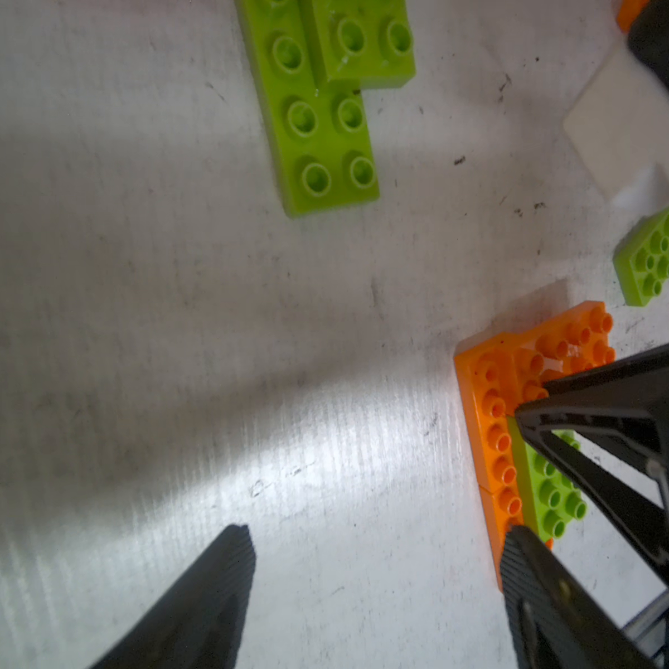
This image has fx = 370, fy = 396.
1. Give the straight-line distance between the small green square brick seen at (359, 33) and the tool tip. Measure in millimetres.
130
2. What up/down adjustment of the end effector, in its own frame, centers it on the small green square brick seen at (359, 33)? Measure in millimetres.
111 up
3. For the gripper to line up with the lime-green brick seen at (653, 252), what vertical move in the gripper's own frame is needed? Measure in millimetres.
31 up
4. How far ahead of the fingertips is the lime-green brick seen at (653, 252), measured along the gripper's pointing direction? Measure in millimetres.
144
